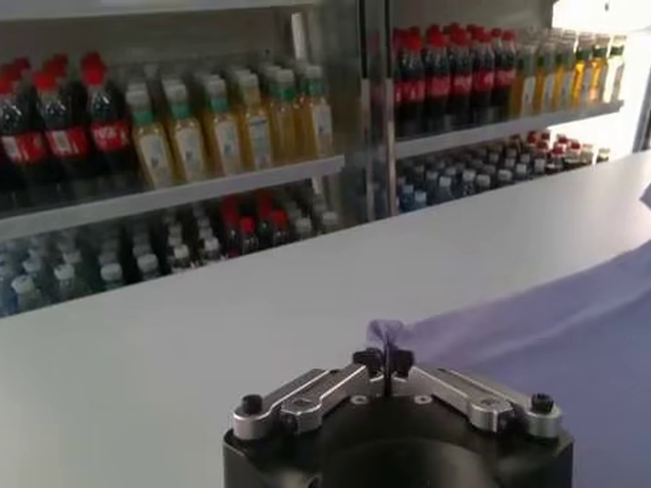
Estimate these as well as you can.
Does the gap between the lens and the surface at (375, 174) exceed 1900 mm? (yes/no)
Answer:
no
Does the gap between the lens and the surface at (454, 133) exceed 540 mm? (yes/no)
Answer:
yes
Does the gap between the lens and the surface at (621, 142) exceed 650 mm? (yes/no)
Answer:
yes
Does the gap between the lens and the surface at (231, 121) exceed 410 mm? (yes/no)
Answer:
yes
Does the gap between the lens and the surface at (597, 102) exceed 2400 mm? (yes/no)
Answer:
no
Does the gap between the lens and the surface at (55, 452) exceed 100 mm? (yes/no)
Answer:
yes
